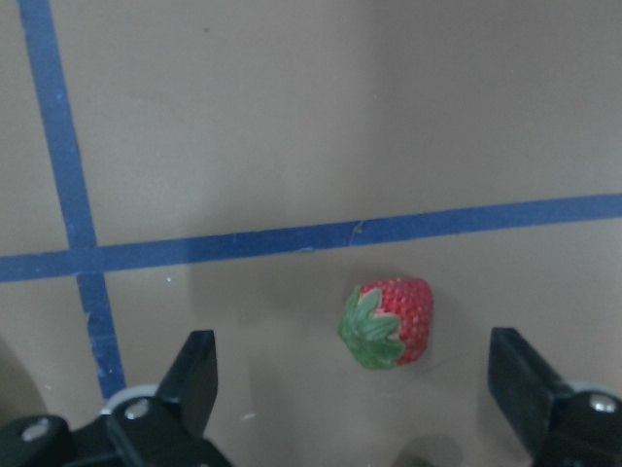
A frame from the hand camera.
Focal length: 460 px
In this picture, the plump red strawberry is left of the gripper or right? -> right
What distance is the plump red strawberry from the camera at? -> 15.3 cm
